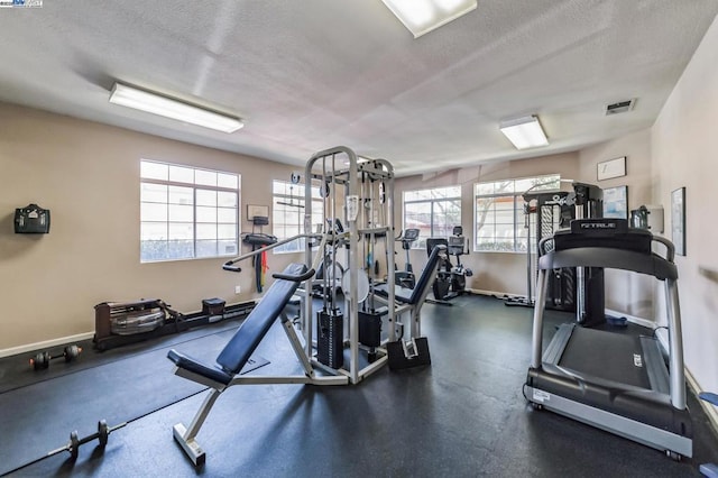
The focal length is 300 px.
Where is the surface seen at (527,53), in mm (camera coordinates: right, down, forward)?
(1303, -1433, 2277)

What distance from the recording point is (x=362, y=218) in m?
3.33

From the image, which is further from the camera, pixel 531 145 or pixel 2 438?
pixel 531 145

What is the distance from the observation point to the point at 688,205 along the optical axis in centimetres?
249

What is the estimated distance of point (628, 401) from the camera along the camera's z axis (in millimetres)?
1910

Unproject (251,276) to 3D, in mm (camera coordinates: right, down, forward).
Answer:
(-1960, 688, 5398)

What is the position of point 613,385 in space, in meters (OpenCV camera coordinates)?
(1.75, 1.01, 2.04)

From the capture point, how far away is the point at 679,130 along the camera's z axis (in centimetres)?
280

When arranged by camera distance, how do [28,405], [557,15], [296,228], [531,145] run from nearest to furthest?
1. [557,15]
2. [28,405]
3. [531,145]
4. [296,228]

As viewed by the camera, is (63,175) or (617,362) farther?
(63,175)

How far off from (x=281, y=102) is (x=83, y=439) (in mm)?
3106

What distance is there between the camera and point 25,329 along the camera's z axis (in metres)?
3.32

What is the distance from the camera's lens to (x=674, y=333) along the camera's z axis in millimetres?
1849

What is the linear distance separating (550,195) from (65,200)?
22.3 ft

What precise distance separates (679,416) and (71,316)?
225 inches

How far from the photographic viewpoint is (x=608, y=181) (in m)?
4.66

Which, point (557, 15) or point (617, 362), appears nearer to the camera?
point (557, 15)

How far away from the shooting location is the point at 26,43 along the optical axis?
214 cm

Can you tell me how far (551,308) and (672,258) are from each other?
323cm

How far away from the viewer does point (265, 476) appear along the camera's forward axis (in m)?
1.66

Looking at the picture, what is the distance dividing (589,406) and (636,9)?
2.58 metres

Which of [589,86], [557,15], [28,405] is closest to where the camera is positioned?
[557,15]

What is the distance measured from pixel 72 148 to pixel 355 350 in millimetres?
4130
